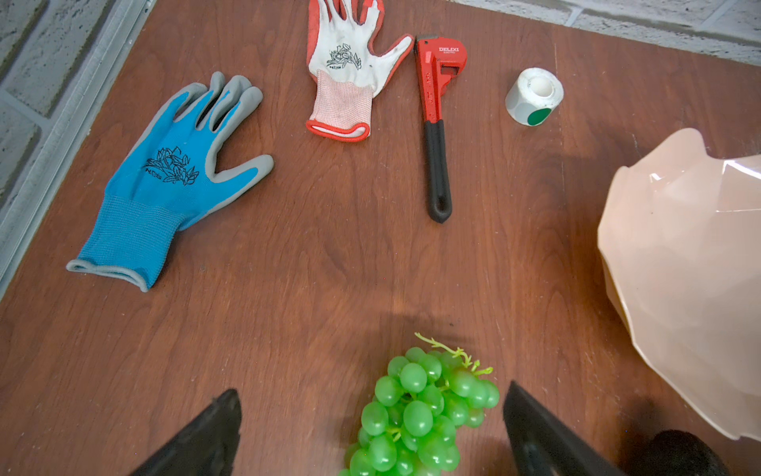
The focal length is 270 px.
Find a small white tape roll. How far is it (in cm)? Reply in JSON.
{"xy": [535, 96], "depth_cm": 29.8}
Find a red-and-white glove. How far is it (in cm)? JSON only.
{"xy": [350, 73], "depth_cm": 30.9}
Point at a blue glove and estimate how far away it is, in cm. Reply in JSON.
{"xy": [165, 189], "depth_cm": 25.2}
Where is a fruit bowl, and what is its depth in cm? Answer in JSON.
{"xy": [680, 223], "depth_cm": 28.1}
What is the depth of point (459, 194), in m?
0.288
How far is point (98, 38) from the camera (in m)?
0.351
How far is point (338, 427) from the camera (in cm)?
22.1
